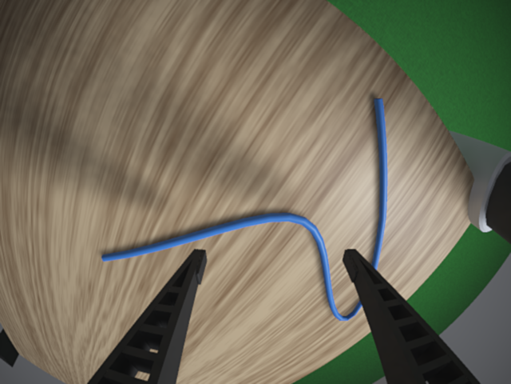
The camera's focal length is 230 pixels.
Q1. Does the end effector need a leftward or rightward shift to align with point (328,45)?
A1. Right.

Q2. How far forward, along the gripper's axis, is point (328,45) from the tips of the jaws? (Unit: centimetres) A rough figure will do.
A2. Approx. 4cm.

Q3. Estimate depth: point (194,338). (Unit: centimetres) A rough figure will do.
A3. Approx. 19cm.

Q4. Looking at the image, how far left or right of the fingertips is point (194,338)? (Unit: centimetres) A rough figure will do.
A4. Left 7cm.

Q5. Say whether the arm needs to shift left or right to align with point (334,299).
A5. Right.

Q6. Robot, how far up or down in your own frame do you need to shift to line up with point (194,338)? (Unit: centimetres) A rough figure will do.
A6. Down 14cm.

